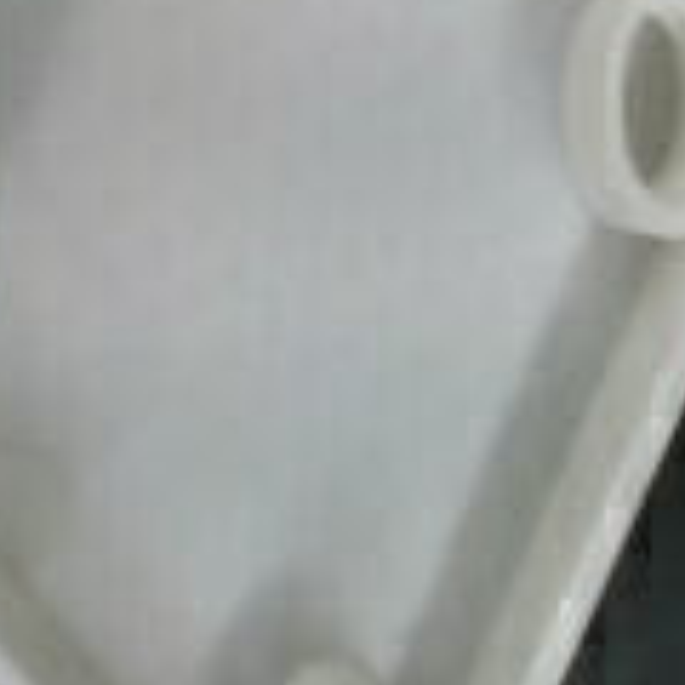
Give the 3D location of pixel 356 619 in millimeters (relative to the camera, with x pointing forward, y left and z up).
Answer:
(213, -3, -37)

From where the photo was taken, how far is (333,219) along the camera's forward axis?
0.21 metres

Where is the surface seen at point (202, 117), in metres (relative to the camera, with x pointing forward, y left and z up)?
(0.203, 0.031, 0.028)

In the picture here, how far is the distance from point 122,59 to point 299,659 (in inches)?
3.39

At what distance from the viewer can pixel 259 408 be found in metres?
0.21

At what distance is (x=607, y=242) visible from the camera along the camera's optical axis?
21.6 cm

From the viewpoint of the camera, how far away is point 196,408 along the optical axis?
0.676ft

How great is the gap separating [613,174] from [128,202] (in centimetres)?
10.5

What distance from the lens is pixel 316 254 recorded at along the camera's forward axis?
20.7 centimetres

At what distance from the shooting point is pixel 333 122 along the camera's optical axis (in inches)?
8.12

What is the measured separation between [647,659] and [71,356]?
0.478 feet

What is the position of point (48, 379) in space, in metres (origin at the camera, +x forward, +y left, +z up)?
(0.202, 0.064, -0.005)

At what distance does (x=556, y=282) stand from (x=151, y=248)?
9.5cm

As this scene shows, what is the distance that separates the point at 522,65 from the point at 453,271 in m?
0.03

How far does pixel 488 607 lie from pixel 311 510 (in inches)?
1.80

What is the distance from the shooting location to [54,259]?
0.20 m

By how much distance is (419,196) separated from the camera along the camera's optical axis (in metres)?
0.21

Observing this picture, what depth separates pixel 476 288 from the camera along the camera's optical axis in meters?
0.21
